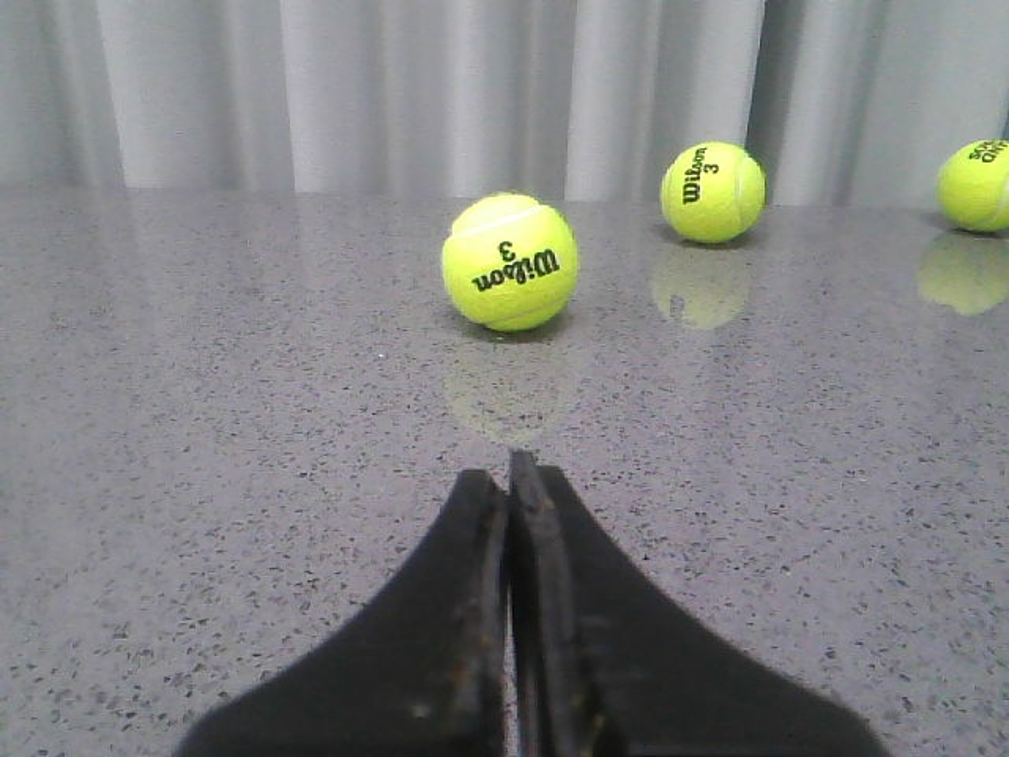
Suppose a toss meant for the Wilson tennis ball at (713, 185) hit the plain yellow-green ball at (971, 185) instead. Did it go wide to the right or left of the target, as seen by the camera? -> right
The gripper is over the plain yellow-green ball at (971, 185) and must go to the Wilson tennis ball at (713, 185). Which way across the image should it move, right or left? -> left
